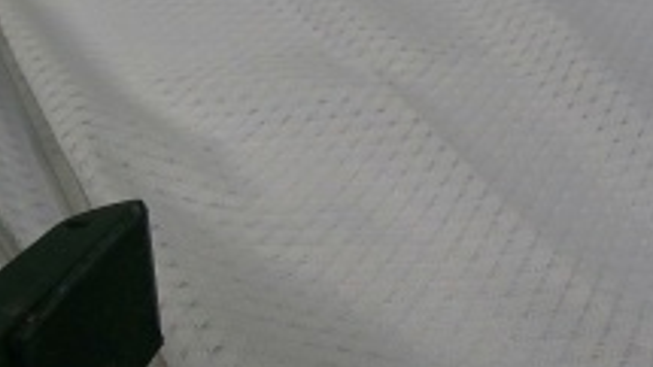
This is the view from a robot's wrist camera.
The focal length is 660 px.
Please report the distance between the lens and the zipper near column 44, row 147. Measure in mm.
about 196 millimeters
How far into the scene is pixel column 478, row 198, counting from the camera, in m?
about 0.185 meters
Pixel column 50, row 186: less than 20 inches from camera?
yes
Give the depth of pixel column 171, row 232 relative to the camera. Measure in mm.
about 172 millimeters
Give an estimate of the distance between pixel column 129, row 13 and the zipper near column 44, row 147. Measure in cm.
about 8.0 centimeters
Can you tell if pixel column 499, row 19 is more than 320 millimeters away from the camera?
no
